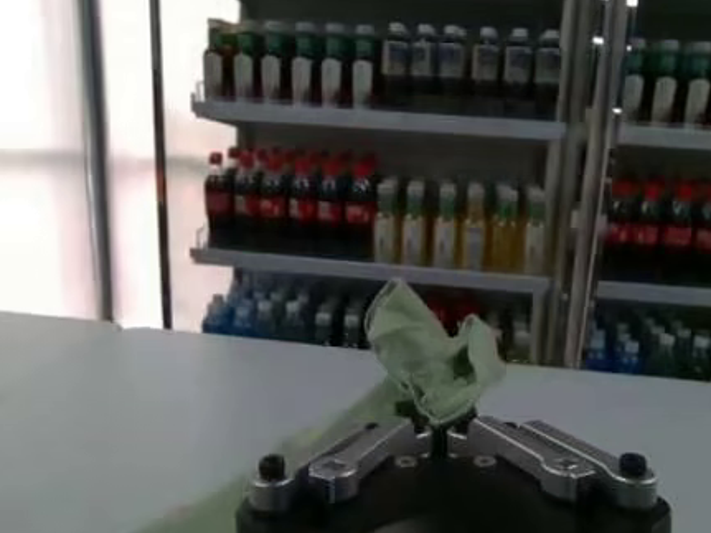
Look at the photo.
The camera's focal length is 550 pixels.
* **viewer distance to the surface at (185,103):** 1.92 meters.
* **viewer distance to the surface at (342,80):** 1.30 meters.
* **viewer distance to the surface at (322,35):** 1.29 meters.
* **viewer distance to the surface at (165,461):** 0.41 meters.
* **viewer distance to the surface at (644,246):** 1.22 meters.
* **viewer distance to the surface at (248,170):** 1.37 meters.
